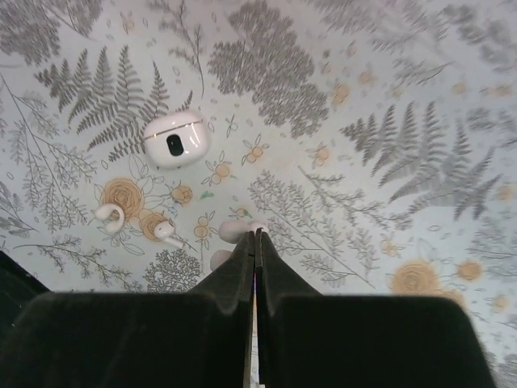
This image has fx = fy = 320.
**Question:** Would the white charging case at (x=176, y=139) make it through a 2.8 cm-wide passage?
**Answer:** no

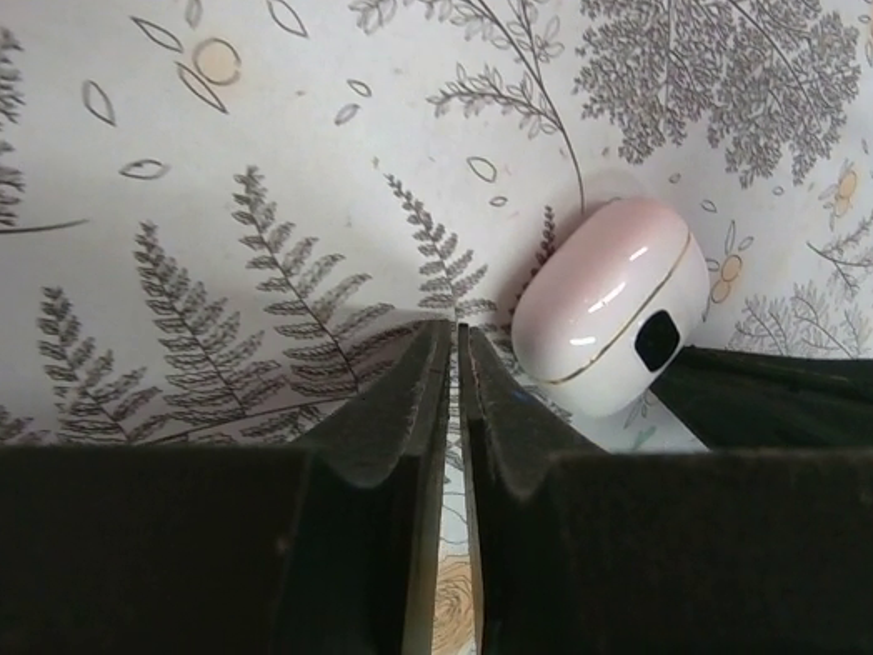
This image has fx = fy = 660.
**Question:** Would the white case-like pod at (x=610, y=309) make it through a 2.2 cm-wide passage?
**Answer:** no

